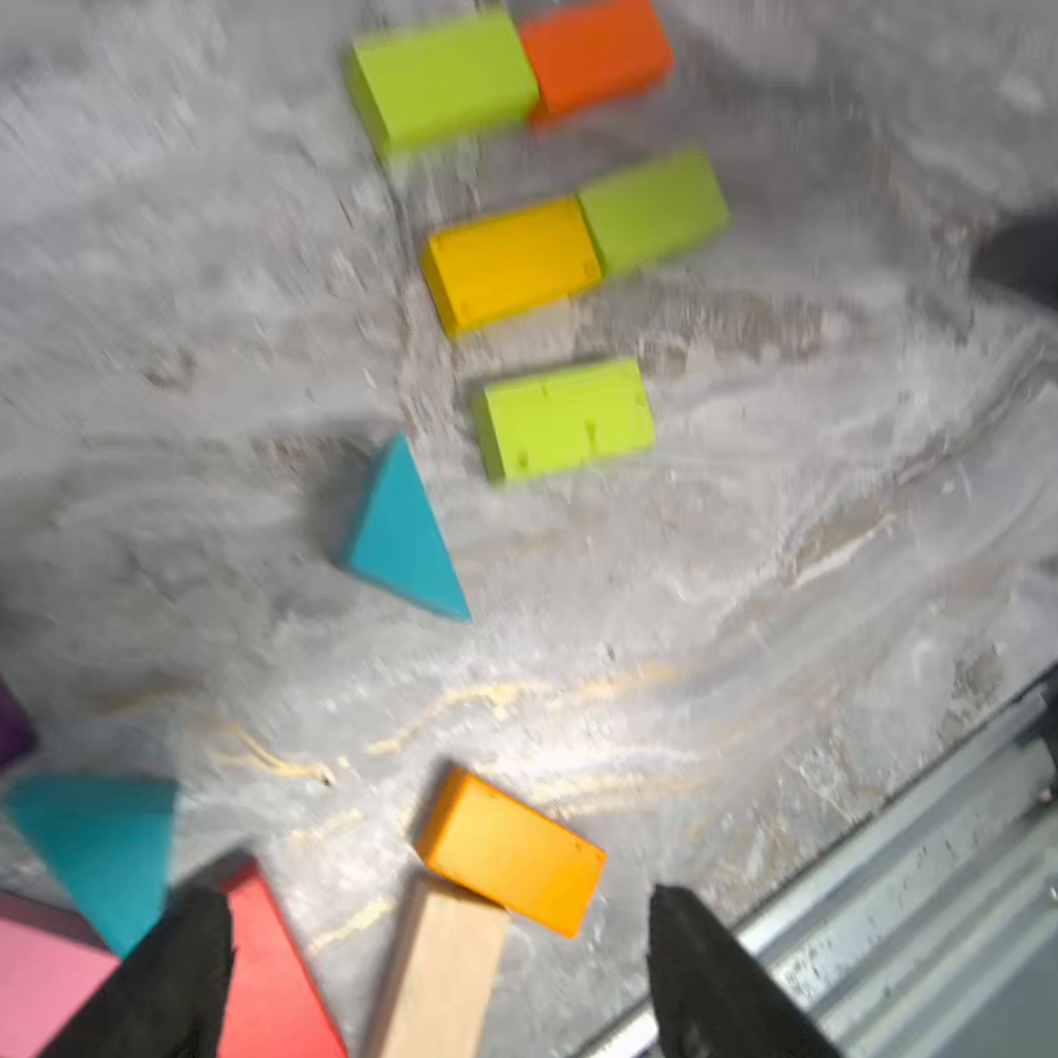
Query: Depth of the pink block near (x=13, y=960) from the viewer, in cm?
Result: 16.9 cm
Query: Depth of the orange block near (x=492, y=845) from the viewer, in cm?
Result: 20.9 cm
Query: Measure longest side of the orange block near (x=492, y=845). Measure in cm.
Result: 6.1 cm
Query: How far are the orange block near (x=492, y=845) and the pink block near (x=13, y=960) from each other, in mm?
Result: 132 mm
